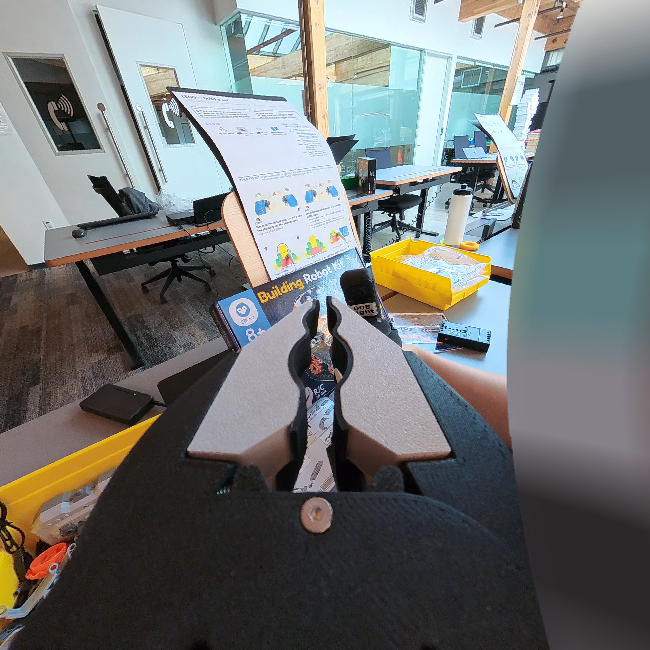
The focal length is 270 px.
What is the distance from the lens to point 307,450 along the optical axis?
0.428m

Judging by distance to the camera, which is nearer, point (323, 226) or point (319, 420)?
point (319, 420)

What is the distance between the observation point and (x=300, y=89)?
390.6 cm

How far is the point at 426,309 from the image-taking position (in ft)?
2.500

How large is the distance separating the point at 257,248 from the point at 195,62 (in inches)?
185.90

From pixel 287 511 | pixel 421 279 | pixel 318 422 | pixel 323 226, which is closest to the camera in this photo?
pixel 287 511

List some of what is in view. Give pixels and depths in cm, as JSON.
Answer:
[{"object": "dark blue kit box", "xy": [281, 299], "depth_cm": 47.1}, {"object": "wooden stand", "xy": [245, 242], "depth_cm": 50.8}]

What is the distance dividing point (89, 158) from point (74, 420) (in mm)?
4122

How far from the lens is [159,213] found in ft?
6.350

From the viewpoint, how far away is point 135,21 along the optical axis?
3036 mm

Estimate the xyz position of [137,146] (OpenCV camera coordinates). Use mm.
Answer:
(-2344, -2234, 3418)

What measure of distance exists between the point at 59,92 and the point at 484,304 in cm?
456.3

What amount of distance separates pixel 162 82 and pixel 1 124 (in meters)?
1.709

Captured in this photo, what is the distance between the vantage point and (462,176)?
14.287ft

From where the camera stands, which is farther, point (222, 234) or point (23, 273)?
point (23, 273)

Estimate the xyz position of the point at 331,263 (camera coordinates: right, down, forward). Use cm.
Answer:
(1.2, -12.2, 54.0)

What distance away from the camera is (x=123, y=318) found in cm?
221.9

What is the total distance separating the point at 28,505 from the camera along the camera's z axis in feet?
1.069
